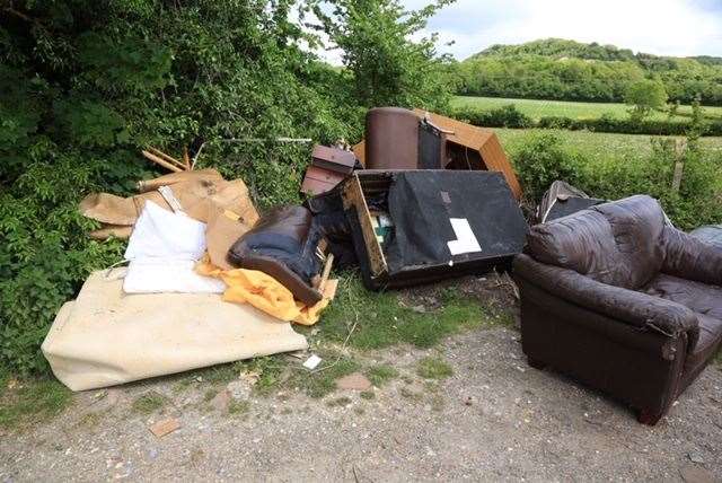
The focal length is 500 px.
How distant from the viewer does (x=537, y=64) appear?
3011 cm

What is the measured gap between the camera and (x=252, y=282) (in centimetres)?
354

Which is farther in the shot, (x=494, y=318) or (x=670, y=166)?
(x=670, y=166)

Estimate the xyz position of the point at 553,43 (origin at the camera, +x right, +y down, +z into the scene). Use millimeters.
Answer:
(15740, -16201, 41062)

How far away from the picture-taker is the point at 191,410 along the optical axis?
9.67 ft

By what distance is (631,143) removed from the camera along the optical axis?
42.6ft

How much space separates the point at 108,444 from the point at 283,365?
43.4 inches

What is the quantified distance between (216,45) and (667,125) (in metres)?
13.4

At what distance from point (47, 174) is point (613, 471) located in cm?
436

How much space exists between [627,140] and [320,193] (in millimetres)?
12377

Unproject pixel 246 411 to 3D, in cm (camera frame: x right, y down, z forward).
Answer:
(-67, 99, 294)

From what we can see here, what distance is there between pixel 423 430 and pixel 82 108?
3574 millimetres

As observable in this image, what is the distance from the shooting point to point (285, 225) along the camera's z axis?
407 centimetres

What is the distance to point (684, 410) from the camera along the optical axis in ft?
10.2

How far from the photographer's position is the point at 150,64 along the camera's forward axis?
402cm

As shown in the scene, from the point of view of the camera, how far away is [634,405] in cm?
294

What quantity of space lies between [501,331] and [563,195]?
2020mm

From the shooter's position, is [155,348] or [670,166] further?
[670,166]

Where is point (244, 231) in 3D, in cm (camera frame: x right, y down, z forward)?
(-98, -8, 420)

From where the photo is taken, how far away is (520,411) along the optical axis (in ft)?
9.98

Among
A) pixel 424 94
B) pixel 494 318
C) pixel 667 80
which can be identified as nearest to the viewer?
pixel 494 318

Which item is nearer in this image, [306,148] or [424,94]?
[306,148]

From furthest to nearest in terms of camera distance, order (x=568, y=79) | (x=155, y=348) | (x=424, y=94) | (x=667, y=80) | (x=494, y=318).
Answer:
(x=568, y=79) → (x=667, y=80) → (x=424, y=94) → (x=494, y=318) → (x=155, y=348)
